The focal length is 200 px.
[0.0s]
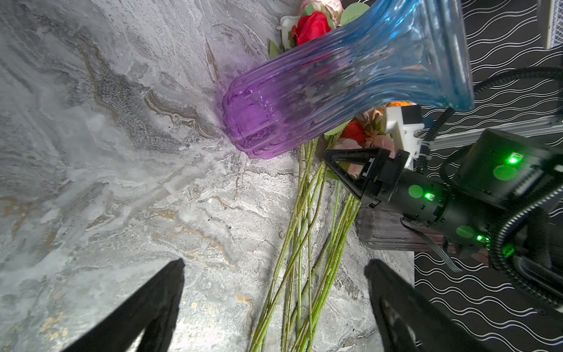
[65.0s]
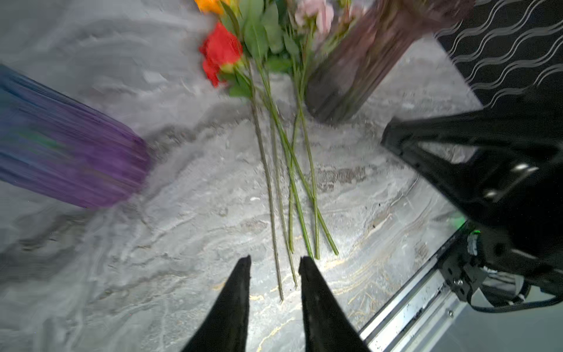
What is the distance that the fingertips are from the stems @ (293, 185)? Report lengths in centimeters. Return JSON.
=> {"estimate_cm": 23.3}
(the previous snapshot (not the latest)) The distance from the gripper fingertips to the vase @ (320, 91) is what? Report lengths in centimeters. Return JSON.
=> {"estimate_cm": 13.2}
